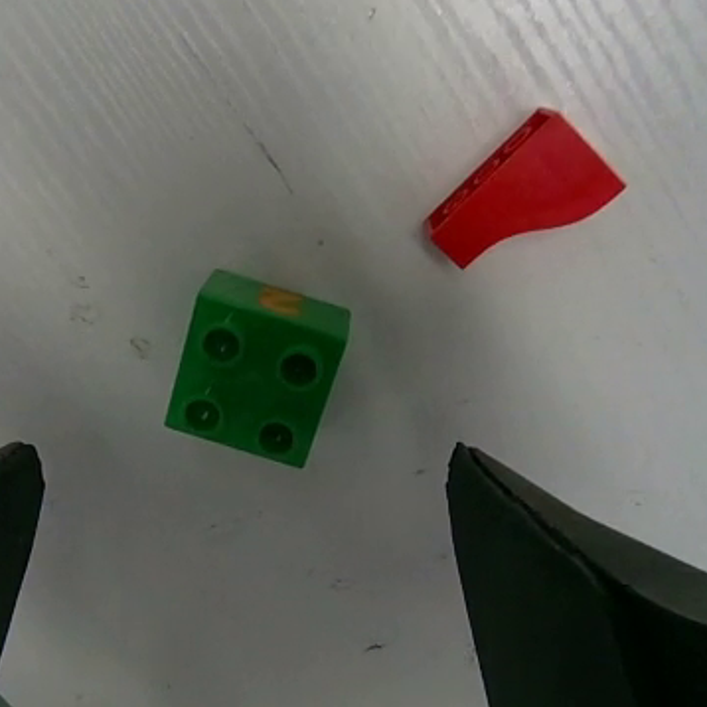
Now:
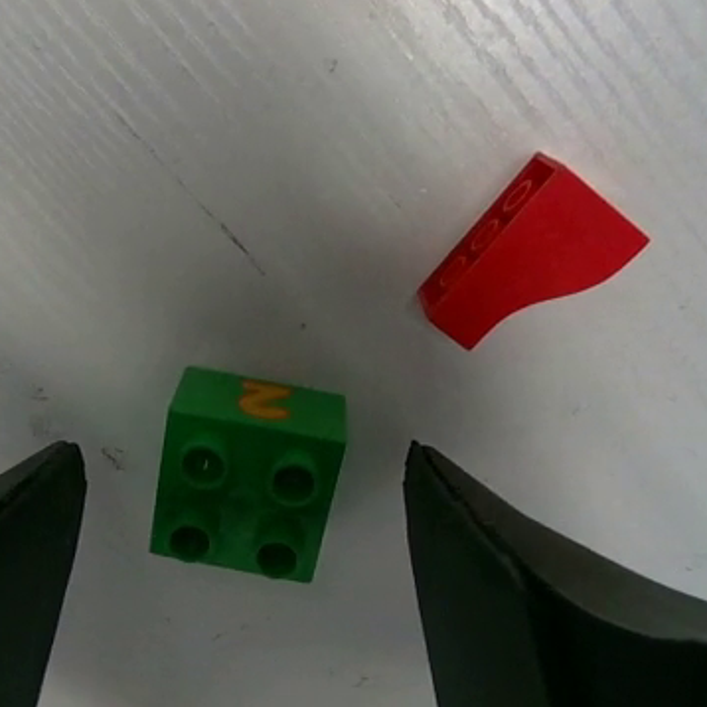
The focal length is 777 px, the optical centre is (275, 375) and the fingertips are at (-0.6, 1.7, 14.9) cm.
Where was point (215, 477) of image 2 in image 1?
[230, 357]
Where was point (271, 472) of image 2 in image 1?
[280, 359]
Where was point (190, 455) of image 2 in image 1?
[211, 336]
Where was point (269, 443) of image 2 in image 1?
[281, 333]
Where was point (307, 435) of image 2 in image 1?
[314, 329]
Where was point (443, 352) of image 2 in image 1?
[440, 275]
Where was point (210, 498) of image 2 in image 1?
[224, 377]
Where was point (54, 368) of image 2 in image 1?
[97, 259]
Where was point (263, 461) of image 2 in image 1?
[274, 348]
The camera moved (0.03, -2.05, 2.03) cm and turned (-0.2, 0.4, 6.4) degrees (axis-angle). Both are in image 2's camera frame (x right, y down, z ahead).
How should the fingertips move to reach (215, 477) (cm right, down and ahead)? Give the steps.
Match in image 1: (230, 357)
Lens distortion: small
Without the rotation = (230, 357) rotated by (0.2, -0.4, -6.4) degrees = (223, 360)
Shift in y = 360 - 477 = -117 px
Pixels from centre = 360 - 375 = -15 px
Depth = (focal length × move down - pixels from centre × move ahead) / shift = (777 × (-2.05) - (-15) × 2.03) / (-117) = (-1592.85 - (-30.45)) / (-117) = -1562.4 / (-117) = 13.4 cm
Right of the camera = (x - centre x) × depth / focal length = (215 - 275) × 13.4 / 777 = -1.0 cm
Down from the camera = (y - centre y) × depth / focal length = (477 - 375) × 13.4 / 777 = 1.8 cm
Offset = (right, down, depth) - fingertips = (-1.0, 1.8, 13.4) - (-0.6, 1.7, 14.9) = (-0.4, 0.1, -1.5) cm
If I closed now, would that point be between the fingertips? maybe
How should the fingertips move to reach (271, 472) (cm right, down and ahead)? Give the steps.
Match in image 1: (280, 359)
Lens distortion: small
Without the rotation = (280, 359) rotated by (0.2, -0.4, -6.4) degrees = (273, 356)
Shift in y = 356 - 472 = -116 px
Pixels from centre = 356 - 375 = -19 px
Depth = (focal length × move down - pixels from centre × move ahead) / shift = (777 × (-2.05) - (-19) × 2.03) / (-116) = (-1592.85 - (-38.57)) / (-116) = -1554.28 / (-116) = 13.4 cm
Right of the camera = (x - centre x) × depth / focal length = (271 - 275) × 13.4 / 777 = -0.1 cm
Down from the camera = (y - centre y) × depth / focal length = (472 - 375) × 13.4 / 777 = 1.7 cm
Offset = (right, down, depth) - fingertips = (-0.1, 1.7, 13.4) - (-0.6, 1.7, 14.9) = (0.5, 0.0, -1.5) cm
If I closed now, would that point be between the fingertips? maybe
